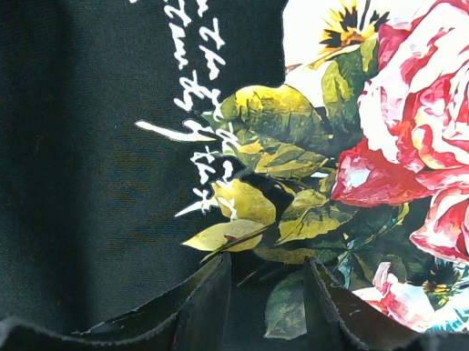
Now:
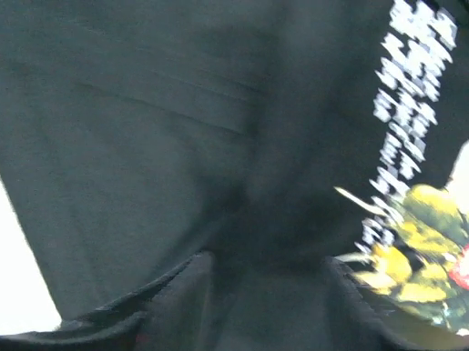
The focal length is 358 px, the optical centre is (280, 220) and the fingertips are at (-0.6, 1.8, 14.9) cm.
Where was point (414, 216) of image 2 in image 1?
[253, 132]
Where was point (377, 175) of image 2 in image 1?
[182, 91]
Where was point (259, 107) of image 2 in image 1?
out of view
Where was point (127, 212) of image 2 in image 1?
out of view
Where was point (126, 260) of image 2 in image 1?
out of view
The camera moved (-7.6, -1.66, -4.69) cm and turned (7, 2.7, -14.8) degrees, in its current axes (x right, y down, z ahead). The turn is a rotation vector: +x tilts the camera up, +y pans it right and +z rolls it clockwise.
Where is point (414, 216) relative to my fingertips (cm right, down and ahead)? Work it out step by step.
In image 1: (253, 132)
Lens distortion: small
With the camera's turn undone = (253, 132) rotated by (-7, -2.7, 14.8) degrees = (254, 171)
Parallax in x = 254 - 414 = -160 px
Pixels from centre = 254 - 280 = -26 px
Depth = (focal length * move right - pixels from centre * move ahead) / parallax = (358 * (-7.6) - (-26) * (-4.69)) / (-160) = (-2720.8 - 121.94) / (-160) = -2842.74 / (-160) = 17.8 cm
Right of the camera = (x - centre x) * depth / focal length = (414 - 280) * 17.8 / 358 = 6.7 cm
Down from the camera = (y - centre y) * depth / focal length = (216 - 220) * 17.8 / 358 = -0.2 cm
Offset = (right, down, depth) - fingertips = (6.7, -0.2, 17.8) - (-0.6, 1.8, 14.9) = (7.3, -2.0, 2.9) cm
Between the fingers? no
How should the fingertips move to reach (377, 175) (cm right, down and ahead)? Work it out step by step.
In image 1: (182, 91)
Lens distortion: small
With the camera's turn undone = (182, 91) rotated by (-7, -2.7, 14.8) degrees = (198, 115)
Parallax in x = 198 - 377 = -179 px
Pixels from centre = 198 - 280 = -82 px
Depth = (focal length * move right - pixels from centre * move ahead) / parallax = (358 * (-7.6) - (-82) * (-4.69)) / (-179) = (-2720.8 - 384.58) / (-179) = -3105.38 / (-179) = 17.3 cm
Right of the camera = (x - centre x) * depth / focal length = (377 - 280) * 17.3 / 358 = 4.7 cm
Down from the camera = (y - centre y) * depth / focal length = (175 - 220) * 17.3 / 358 = -2.2 cm
Offset = (right, down, depth) - fingertips = (4.7, -2.2, 17.3) - (-0.6, 1.8, 14.9) = (5.3, -4.0, 2.4) cm
Between the fingers? no
